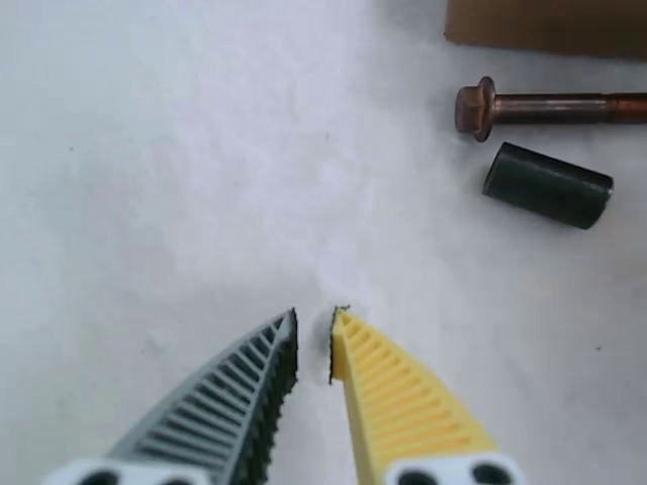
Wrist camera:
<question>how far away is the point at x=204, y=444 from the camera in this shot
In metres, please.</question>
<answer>~0.083 m</answer>
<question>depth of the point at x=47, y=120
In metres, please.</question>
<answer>~0.200 m</answer>
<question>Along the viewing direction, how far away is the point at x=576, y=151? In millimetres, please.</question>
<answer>~158 mm</answer>
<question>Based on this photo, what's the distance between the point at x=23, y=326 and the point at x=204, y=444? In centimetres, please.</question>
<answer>~13.6 cm</answer>
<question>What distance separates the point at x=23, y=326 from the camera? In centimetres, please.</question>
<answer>~17.9 cm</answer>
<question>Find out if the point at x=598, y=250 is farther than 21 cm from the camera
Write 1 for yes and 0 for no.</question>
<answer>0</answer>
